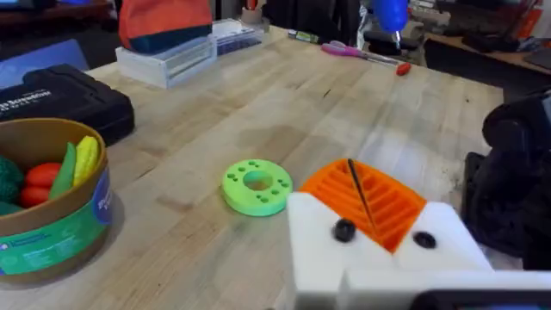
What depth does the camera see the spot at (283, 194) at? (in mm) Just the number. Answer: 380
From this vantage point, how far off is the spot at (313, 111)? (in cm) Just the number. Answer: 59
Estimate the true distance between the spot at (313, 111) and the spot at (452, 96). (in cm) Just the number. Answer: 36
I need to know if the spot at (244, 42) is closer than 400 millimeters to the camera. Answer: No.
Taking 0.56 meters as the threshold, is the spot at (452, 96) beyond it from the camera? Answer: Yes.
